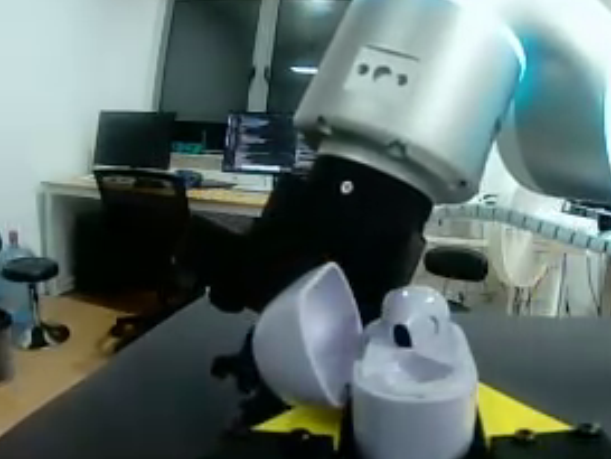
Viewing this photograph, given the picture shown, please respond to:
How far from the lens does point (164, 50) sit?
3.269 meters

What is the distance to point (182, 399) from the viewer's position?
1.274 feet

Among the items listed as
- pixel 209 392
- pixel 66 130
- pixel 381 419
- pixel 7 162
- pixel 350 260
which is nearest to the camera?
pixel 381 419

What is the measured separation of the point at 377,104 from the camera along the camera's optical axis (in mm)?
186

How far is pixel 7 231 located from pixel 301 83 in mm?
2078

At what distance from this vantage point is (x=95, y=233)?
2795 millimetres

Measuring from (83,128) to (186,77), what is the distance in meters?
0.880

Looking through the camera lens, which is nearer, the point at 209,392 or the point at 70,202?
the point at 209,392

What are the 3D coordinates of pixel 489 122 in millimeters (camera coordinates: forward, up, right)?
(195, 48, 81)

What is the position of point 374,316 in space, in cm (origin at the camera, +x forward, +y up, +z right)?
(19.7, -3.7, 2.9)

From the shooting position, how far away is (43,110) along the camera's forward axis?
7.940 feet

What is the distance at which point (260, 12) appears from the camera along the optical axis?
3.065 metres

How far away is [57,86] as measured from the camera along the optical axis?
249.1cm

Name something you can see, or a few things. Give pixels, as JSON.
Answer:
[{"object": "open earbud case", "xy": [415, 390]}]

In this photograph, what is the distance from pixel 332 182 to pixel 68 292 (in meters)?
3.039

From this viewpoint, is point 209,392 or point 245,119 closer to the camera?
point 209,392

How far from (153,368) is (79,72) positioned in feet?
9.193

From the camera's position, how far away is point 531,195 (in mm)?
1124
